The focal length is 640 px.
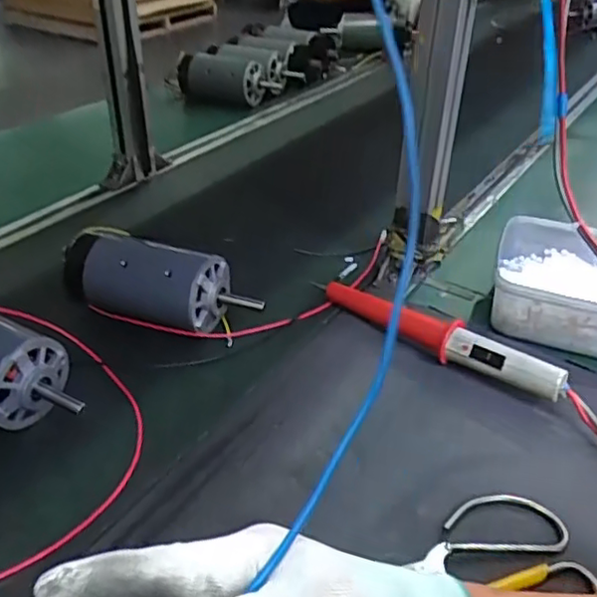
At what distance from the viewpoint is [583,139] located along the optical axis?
110.6 centimetres

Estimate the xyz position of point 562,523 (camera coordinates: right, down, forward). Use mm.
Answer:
(194, 166, 469)

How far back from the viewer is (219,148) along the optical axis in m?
1.120

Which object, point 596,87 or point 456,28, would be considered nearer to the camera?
point 456,28

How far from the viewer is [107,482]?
0.494 metres

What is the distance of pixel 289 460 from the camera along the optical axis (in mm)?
512

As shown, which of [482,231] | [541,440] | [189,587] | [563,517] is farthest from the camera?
[482,231]

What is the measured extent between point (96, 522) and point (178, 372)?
165 millimetres

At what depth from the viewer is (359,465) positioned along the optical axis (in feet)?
1.671

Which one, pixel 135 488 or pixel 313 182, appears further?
pixel 313 182

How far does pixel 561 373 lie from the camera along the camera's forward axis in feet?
1.771

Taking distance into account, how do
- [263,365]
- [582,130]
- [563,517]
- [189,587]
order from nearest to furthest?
[189,587] < [563,517] < [263,365] < [582,130]

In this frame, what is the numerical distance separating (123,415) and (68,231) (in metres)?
0.388

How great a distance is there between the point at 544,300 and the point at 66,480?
1.463ft

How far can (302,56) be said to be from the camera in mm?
1357

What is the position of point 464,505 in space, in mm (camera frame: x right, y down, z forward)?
(125, 156, 480)

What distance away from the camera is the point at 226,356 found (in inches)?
24.01

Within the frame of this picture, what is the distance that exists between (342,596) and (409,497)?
230mm

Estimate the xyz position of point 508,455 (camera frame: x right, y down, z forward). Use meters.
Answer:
(0.170, 0.127, 0.516)

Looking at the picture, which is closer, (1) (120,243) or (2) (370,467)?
(2) (370,467)

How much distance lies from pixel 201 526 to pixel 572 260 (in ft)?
1.613

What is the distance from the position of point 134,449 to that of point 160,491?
0.048m

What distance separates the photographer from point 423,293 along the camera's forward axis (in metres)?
0.709
